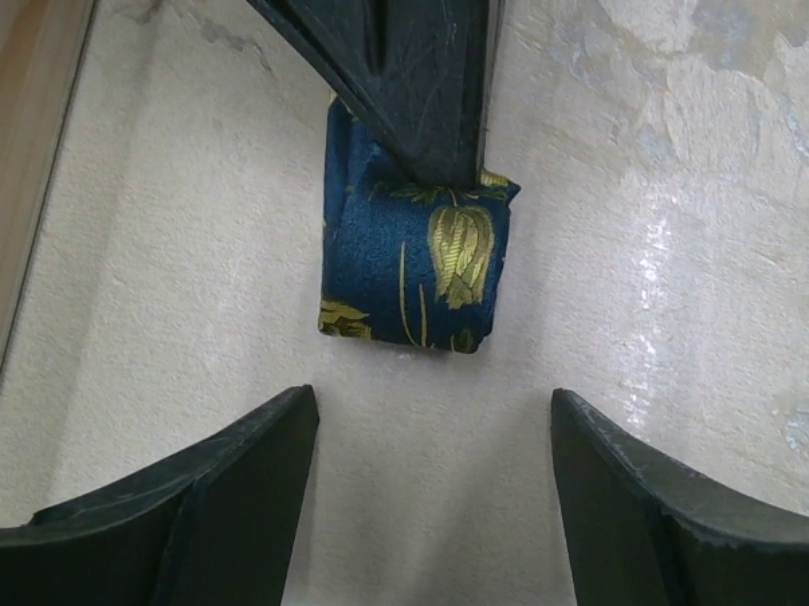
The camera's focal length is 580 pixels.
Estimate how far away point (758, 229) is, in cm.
16.5
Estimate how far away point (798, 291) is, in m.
0.163
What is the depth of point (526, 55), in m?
0.170
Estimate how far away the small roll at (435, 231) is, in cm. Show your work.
Real size ≈ 4.8 cm
Edge pixels: (325, 216), (506, 241)
Size in pixels = sqrt((506 - 325)^2 + (241 - 216)^2) = 183 px
Depth = focal length * real size / size in pixels = 580 * 4.8 / 183 = 15.2 cm
